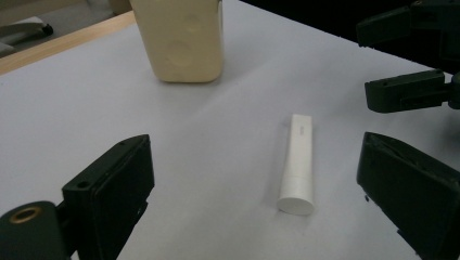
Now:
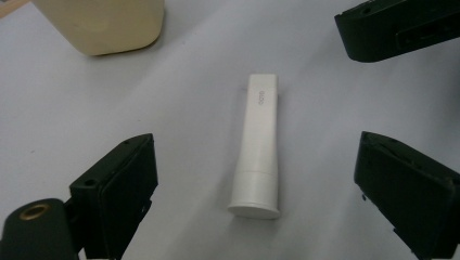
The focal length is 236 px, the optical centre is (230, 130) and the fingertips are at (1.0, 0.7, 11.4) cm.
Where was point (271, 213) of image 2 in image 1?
[309, 208]
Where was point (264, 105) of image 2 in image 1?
[303, 136]
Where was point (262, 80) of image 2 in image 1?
[301, 119]
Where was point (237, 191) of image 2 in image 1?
[285, 189]
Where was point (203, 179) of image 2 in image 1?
[253, 183]
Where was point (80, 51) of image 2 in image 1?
[157, 76]
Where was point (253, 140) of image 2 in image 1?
[297, 157]
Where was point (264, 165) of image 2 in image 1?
[305, 173]
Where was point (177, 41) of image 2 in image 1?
[231, 82]
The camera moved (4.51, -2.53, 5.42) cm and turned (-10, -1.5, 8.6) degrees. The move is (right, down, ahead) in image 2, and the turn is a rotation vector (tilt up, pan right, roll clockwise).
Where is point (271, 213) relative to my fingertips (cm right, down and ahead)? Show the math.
Same point in image 1: (309, 208)
Lens distortion: small
Without the rotation = (309, 208) rotated by (10, 1.5, -8.6) degrees = (320, 152)
Parallax in y = 152 − 213 = -61 px
Pixels from centre = 152 − 130 = 22 px
Depth = (focal length × move down − pixels from centre × move ahead) / parallax = (236 × (-2.53) − 22 × 5.42) / (-61) = (-597.08 − 119.24) / (-61) = -716.32 / (-61) = 11.7 cm
Right of the camera = (x − centre x) × depth / focal length = (271 − 230) × 11.7 / 236 = 2.0 cm
Down from the camera = (y − centre y) × depth / focal length = (213 − 130) × 11.7 / 236 = 4.1 cm
From the fingertips = (right, down, depth) − fingertips = (2.0, 4.1, 11.7) − (1.0, 0.7, 11.4) = (1.0, 3.4, 0.3) cm
Between the fingers? no
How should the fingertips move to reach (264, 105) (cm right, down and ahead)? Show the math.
Same point in image 1: (303, 136)
Lens distortion: small
Without the rotation = (303, 136) rotated by (10, 1.5, -8.6) degrees = (308, 83)
Parallax in x = 308 − 264 = 44 px
Pixels from centre = 308 − 230 = 78 px
Depth = (focal length × move right − pixels from centre × move ahead) / parallax = (236 × 4.51 − 78 × 5.42) / 44 = (1064.36 − 422.76) / 44 = 641.6 / 44 = 14.6 cm
Right of the camera = (x − centre x) × depth / focal length = (264 − 230) × 14.6 / 236 = 2.1 cm
Down from the camera = (y − centre y) × depth / focal length = (105 − 130) × 14.6 / 236 = -1.5 cm
From the fingertips = (right, down, depth) − fingertips = (2.1, -1.5, 14.6) − (1.0, 0.7, 11.4) = (1.1, -2.2, 3.2) cm
Between the fingers? no
